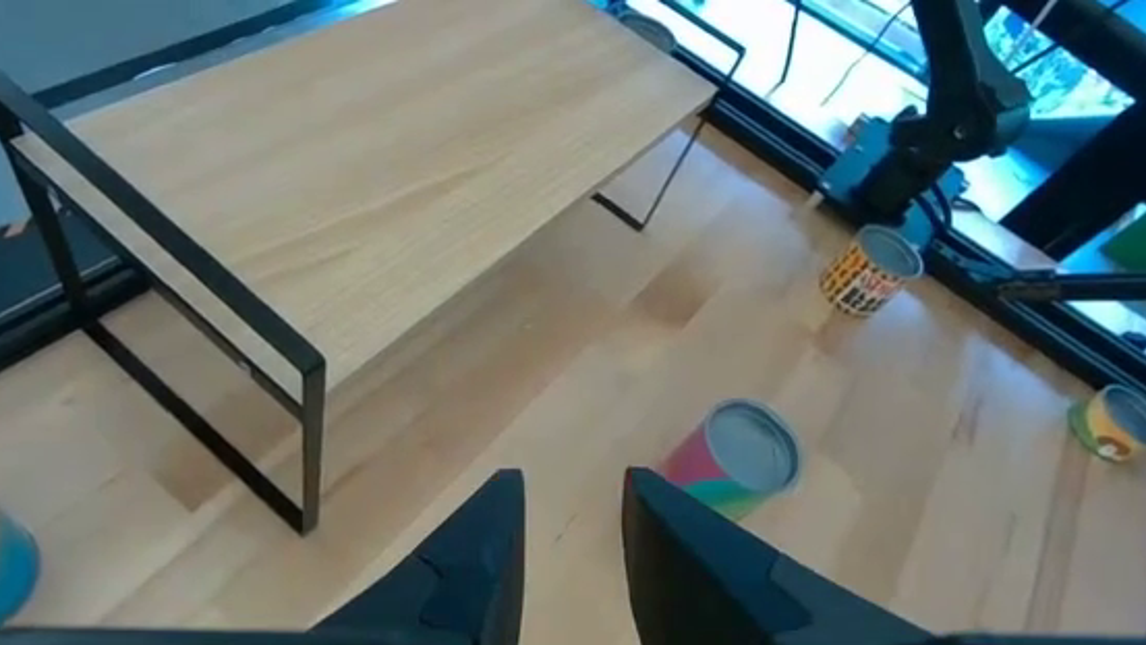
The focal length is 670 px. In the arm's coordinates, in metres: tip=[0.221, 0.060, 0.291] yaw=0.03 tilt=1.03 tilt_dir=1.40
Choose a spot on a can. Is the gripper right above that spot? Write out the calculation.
Can: pixel (732, 465)
Where the gripper would land: below the picture
Offset right in the picture ~ 0.194 m
Offset up in the picture ~ 0.148 m
Picture right, in the arm's axes = (cos(yaw), sin(yaw)) = (cos(0.03), sin(0.03)) = (1.000, 0.030)
Picture up, in the arm's axes = (-sin(yaw), cos(yaw)) = (-0.030, 1.000)
Move = offset right * picture right + offset up * picture up = 0.194 * (1.000, 0.030) + 0.148 * (-0.030, 1.000) = (0.190, 0.154) m
New position = tip + move = (0.221, 0.060) + (0.190, 0.154) = (0.411, 0.214) m
Distance to move = sqrt(0.190**2 + 0.154**2) = 0.245 m
Lined up (within 0.02 m)? 0.245 >= 0.02, so no
